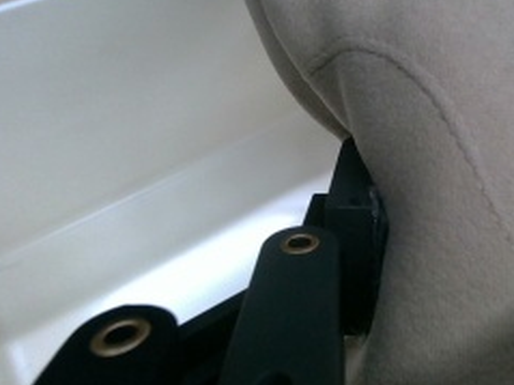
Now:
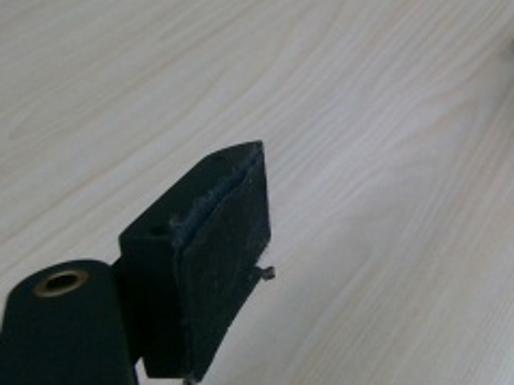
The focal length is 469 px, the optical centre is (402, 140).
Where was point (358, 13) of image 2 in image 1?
out of view
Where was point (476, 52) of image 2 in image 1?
out of view
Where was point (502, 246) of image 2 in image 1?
out of view
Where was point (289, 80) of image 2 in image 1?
out of view
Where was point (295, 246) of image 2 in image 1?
out of view
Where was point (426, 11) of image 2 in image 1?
out of view
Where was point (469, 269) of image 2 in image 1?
out of view
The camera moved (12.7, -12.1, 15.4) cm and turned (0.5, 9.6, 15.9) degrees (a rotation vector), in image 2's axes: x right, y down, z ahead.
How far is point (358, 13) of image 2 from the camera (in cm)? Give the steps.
Same point in image 1: out of view, so can't triangulate
Estimated depth ≈ 34.3 cm
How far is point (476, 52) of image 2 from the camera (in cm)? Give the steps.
Same point in image 1: out of view, so can't triangulate
Estimated depth ≈ 34.1 cm
